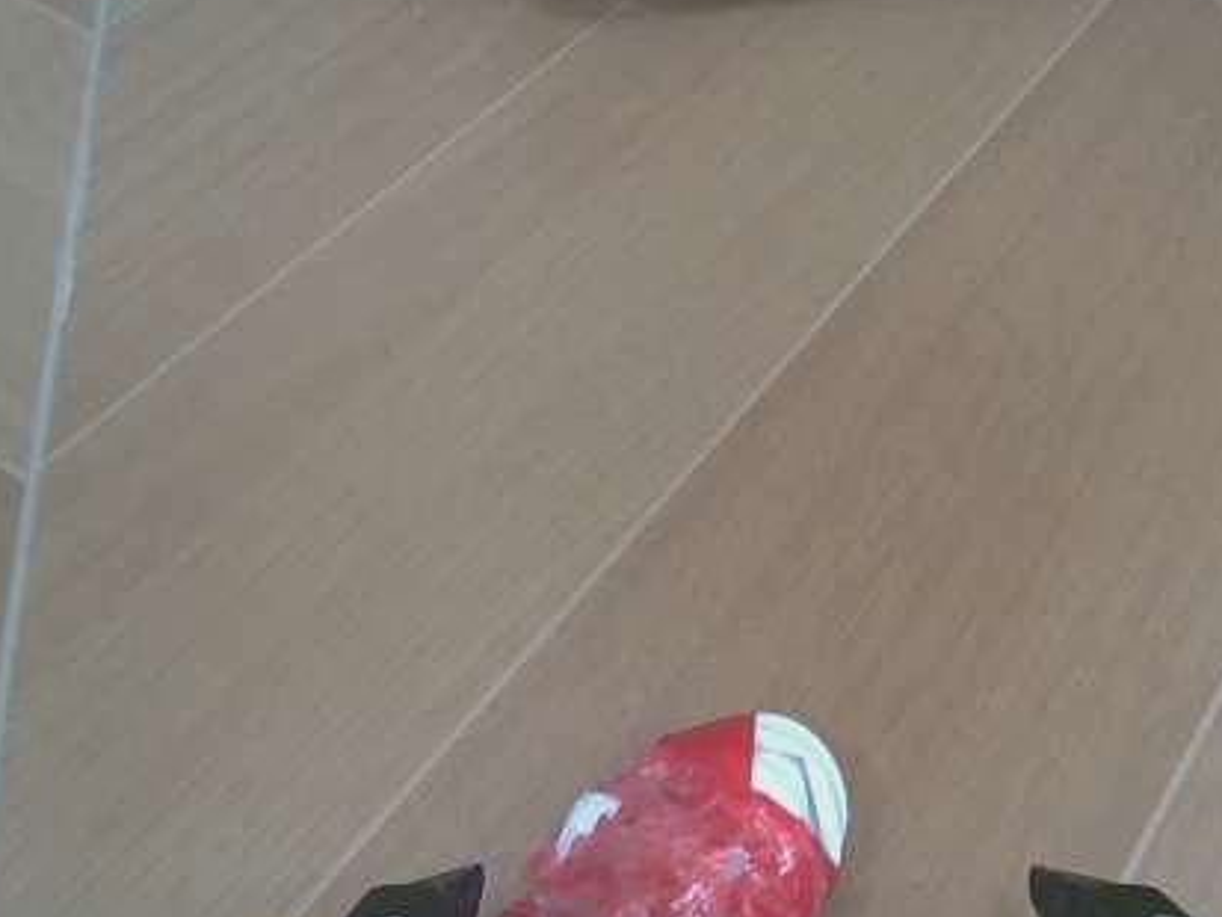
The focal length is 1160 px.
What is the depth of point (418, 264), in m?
0.341
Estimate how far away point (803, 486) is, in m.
0.300
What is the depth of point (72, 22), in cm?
40.2
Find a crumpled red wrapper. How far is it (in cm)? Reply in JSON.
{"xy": [664, 865], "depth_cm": 21.2}
